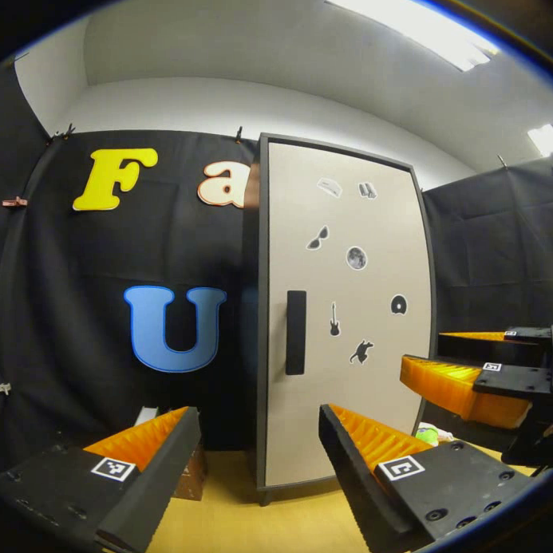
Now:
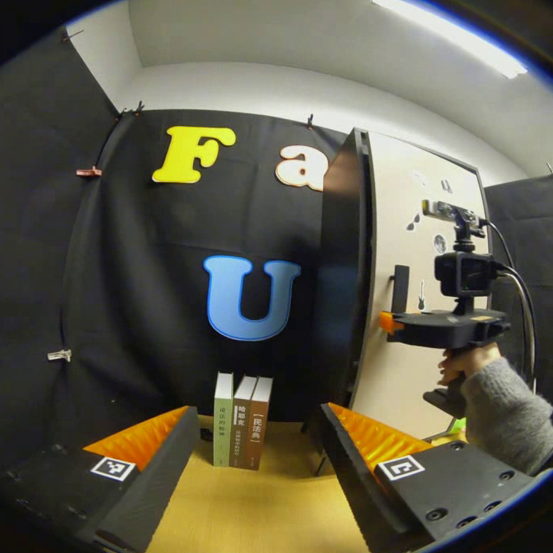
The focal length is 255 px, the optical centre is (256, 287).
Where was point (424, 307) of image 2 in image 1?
[338, 332]
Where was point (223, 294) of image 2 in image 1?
[146, 326]
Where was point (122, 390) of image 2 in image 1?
[63, 423]
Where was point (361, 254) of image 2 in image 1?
[260, 277]
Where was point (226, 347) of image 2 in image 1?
[150, 381]
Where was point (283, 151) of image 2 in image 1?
[207, 168]
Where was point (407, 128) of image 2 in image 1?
[346, 137]
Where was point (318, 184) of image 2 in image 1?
[240, 202]
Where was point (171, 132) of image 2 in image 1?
[95, 155]
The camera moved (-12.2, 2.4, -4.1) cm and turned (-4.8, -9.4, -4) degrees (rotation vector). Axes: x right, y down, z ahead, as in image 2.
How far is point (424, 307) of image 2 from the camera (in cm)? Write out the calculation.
In image 1: (338, 332)
Lens distortion: too large to triangulate
Depth by eye ~ 44.1 cm
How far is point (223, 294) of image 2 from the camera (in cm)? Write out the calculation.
In image 1: (146, 326)
Lens distortion: too large to triangulate
Depth by eye ~ 85.4 cm
